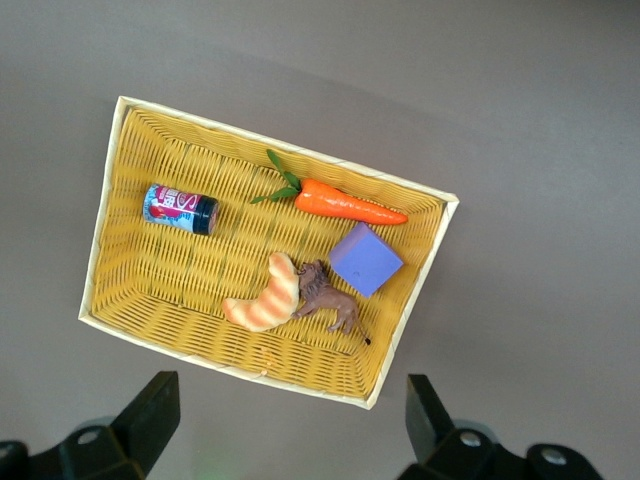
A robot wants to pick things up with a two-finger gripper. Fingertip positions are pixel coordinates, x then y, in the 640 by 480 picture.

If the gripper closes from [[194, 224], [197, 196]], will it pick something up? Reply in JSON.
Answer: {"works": false, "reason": "too_narrow"}

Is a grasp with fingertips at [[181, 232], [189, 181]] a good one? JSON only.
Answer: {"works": true}

